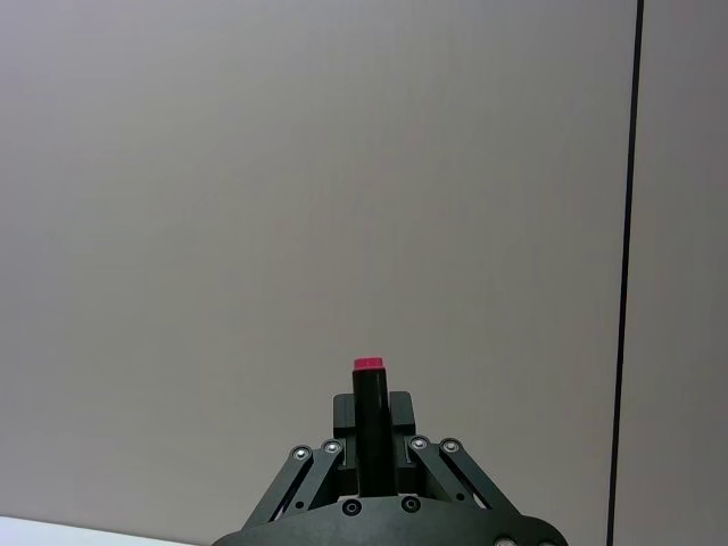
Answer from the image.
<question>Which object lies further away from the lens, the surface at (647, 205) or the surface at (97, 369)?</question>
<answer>surface at (97, 369)</answer>
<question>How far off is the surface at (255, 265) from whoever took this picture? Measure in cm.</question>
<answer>37.4</answer>
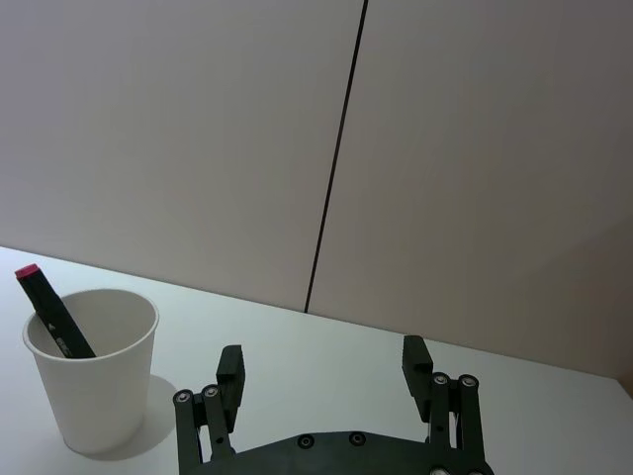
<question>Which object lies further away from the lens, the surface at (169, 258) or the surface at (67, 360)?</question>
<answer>surface at (169, 258)</answer>
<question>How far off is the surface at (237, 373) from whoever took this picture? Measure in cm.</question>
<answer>15.7</answer>
